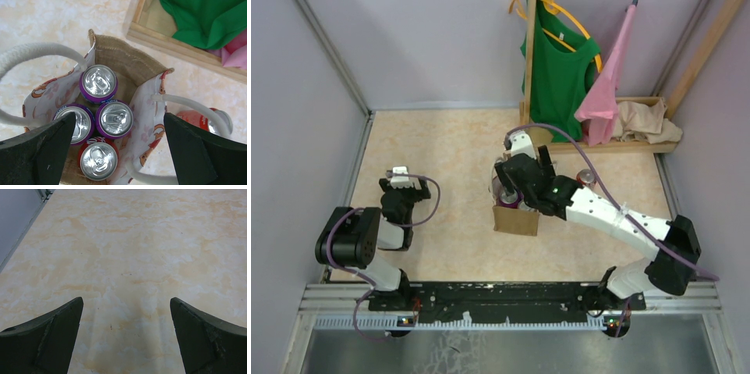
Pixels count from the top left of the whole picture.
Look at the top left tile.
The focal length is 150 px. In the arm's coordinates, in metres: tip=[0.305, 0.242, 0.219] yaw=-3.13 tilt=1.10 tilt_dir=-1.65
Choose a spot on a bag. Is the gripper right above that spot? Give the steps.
Bag: pixel (123, 64)
Going straight down, the gripper lands at: (109, 118)
Error right in the picture ≈ 0.028 m
Error up in the picture ≈ 0.106 m
Picture right, in the arm's axes = (cos(yaw), sin(yaw)) = (cos(-3.13), sin(-3.13)) = (-1.000, -0.012)
Picture up, in the arm's axes = (-sin(yaw), cos(yaw)) = (0.012, -1.000)
Move = error right · picture right + error up · picture up = 0.028 · (-1.000, -0.012) + 0.106 · (0.012, -1.000) = (-0.027, -0.106) m
New position = tip + move = (0.305, 0.242) + (-0.027, -0.106) = (0.278, 0.136) m
Distance to move = √((-0.027)² + (-0.106)²) = 0.109 m
Lined up (within 0.02 m)? 0.109 ≥ 0.02, so no
